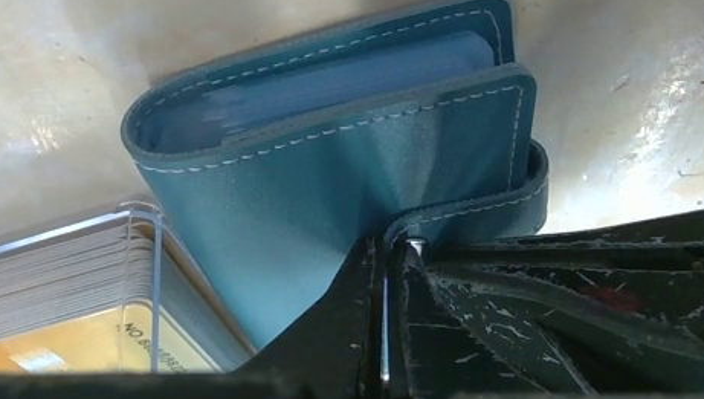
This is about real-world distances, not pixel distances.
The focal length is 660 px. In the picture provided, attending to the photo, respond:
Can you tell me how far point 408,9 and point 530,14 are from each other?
2.6 cm

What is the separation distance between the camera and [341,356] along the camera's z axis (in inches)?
3.28

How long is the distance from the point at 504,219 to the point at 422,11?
50mm

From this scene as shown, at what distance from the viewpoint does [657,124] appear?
157mm

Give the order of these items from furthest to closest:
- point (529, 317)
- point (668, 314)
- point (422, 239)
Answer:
point (422, 239), point (529, 317), point (668, 314)

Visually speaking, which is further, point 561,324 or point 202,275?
point 202,275

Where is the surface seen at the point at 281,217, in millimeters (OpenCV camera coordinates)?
(-14, 4, 136)

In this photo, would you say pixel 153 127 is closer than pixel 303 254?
Yes

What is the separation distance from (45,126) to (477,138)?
0.084 m

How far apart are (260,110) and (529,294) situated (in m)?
0.060

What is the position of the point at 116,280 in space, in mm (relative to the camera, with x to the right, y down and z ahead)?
(-48, 17, 139)

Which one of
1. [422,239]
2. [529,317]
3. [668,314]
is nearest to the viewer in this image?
[668,314]

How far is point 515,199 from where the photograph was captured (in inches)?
5.55

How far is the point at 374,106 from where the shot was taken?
0.120 m

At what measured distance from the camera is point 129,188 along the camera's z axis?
14.6 centimetres

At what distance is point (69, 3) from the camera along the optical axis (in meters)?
0.111

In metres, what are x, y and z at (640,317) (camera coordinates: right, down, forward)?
(0.043, 0.018, 0.097)

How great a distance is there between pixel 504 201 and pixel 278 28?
0.060 meters

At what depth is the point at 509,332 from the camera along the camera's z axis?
0.126m

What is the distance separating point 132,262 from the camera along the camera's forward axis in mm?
142

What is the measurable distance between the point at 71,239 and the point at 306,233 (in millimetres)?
53

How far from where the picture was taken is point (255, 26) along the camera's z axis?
4.73 inches

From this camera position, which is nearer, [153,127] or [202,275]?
[153,127]
